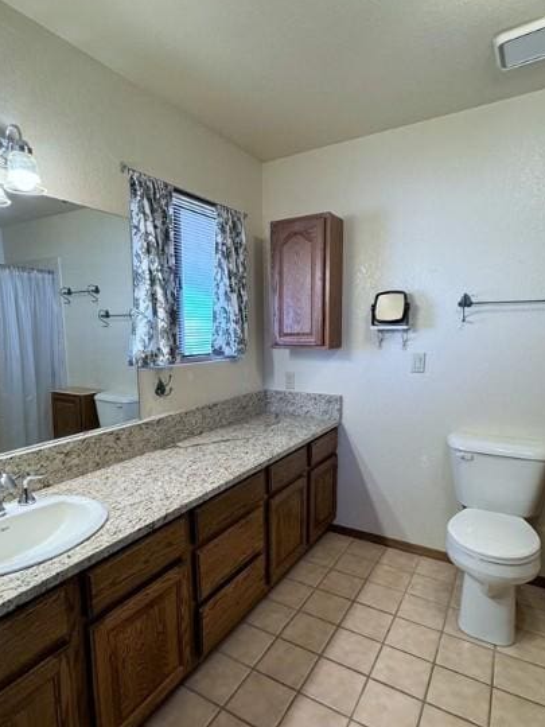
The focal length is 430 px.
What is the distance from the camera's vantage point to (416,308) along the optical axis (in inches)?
98.3

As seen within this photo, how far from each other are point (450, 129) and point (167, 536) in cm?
242

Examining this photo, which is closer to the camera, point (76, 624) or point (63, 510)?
point (76, 624)

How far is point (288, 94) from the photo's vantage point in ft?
6.96

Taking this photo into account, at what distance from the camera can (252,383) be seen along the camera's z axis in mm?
2900

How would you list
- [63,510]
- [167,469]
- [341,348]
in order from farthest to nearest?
[341,348] → [167,469] → [63,510]

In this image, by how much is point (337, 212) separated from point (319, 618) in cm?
229

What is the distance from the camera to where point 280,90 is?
2086 mm

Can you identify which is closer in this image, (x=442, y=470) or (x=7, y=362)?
(x=7, y=362)

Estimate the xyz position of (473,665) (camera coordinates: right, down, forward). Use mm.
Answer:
(834, 1265, 1730)

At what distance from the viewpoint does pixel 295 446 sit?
2160 millimetres

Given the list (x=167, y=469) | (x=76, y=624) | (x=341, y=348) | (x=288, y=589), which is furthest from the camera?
(x=341, y=348)

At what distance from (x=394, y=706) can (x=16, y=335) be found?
198 cm

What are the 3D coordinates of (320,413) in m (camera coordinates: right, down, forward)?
(0.31, 0.35, 2.82)

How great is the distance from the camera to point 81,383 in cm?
179

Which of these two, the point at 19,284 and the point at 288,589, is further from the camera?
the point at 288,589

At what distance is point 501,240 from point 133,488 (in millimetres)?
2134

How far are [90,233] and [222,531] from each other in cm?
137

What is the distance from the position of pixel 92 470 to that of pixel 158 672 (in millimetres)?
802

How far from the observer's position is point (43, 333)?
1.66 metres

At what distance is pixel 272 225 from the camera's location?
2643 mm

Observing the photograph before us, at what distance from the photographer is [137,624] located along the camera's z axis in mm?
1301

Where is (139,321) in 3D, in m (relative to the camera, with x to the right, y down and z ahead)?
(-0.62, -0.19, 1.95)
